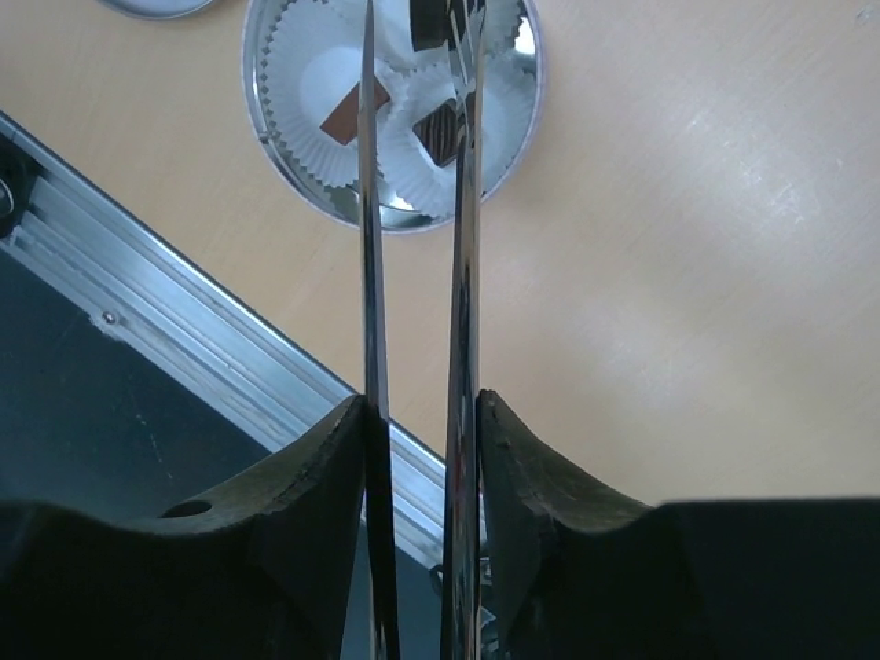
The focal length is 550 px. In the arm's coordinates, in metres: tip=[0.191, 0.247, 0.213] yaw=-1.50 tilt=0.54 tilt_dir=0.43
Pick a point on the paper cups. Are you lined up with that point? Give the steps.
Paper cups: pixel (310, 69)
Where the gripper would land: (499, 255)
Offset right in the picture ≈ -0.096 m
Offset up in the picture ≈ 0.099 m
Picture right, in the arm's axes = (cos(yaw), sin(yaw)) = (cos(-1.50), sin(-1.50)) = (0.071, -0.997)
Picture up, in the arm's axes = (-sin(yaw), cos(yaw)) = (0.997, 0.071)
Move = offset right * picture right + offset up * picture up = -0.096 * (0.071, -0.997) + 0.099 * (0.997, 0.071) = (0.092, 0.103) m
Target = tip + move = (0.191, 0.247) + (0.092, 0.103) = (0.283, 0.350) m
Distance to move = sqrt(0.092^2 + 0.103^2) = 0.138 m
Lined up (within 0.02 m)? 0.138 >= 0.02, so no
